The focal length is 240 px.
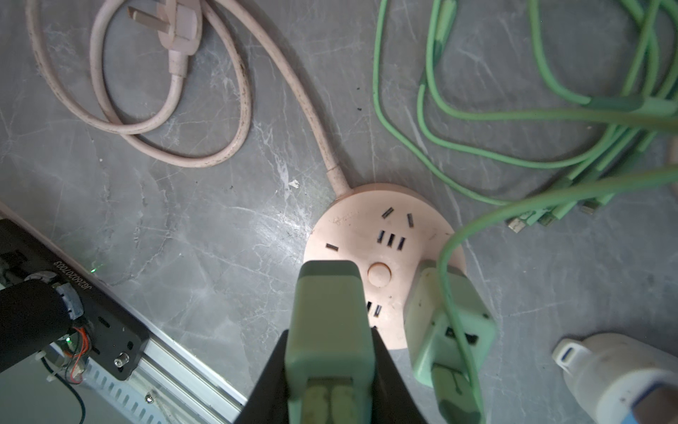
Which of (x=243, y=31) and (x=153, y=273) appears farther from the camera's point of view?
(x=153, y=273)

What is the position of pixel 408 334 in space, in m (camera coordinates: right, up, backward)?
(0.041, -0.062, -0.125)

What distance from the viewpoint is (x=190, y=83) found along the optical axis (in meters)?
0.179

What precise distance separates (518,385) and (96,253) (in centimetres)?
38.3

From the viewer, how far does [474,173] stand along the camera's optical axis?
0.503ft

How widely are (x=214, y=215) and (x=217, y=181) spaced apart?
0.089 ft

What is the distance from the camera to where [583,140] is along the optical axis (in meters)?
0.138

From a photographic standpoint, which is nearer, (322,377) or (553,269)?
(322,377)

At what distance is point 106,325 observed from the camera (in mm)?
240

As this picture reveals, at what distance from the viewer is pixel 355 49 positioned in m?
0.153

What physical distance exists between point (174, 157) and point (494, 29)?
0.233m

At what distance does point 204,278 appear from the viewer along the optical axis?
0.700ft

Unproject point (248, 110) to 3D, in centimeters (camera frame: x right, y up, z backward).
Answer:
(-5.8, 6.3, -16.6)

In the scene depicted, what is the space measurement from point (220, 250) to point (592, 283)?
26.8 centimetres

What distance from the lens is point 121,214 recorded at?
0.715ft

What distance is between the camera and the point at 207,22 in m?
0.169
